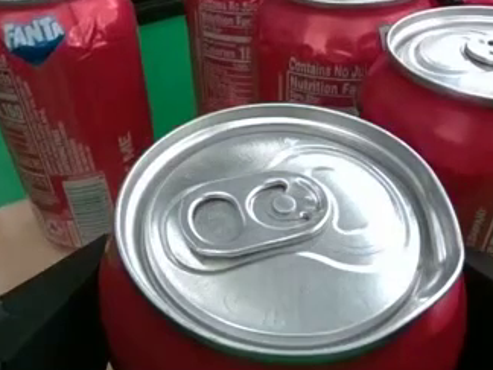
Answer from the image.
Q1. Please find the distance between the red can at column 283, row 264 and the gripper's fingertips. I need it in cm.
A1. 3.7 cm in a straight line.

